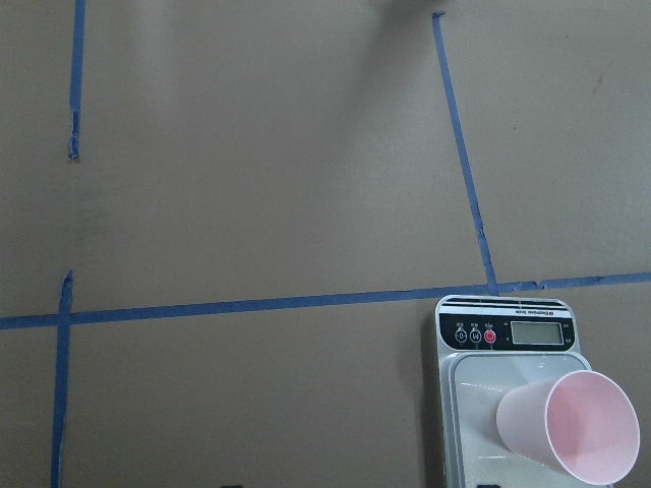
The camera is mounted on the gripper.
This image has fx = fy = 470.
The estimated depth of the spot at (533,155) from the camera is 0.543 metres.
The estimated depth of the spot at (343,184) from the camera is 0.484 metres.
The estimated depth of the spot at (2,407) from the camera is 0.368 metres.
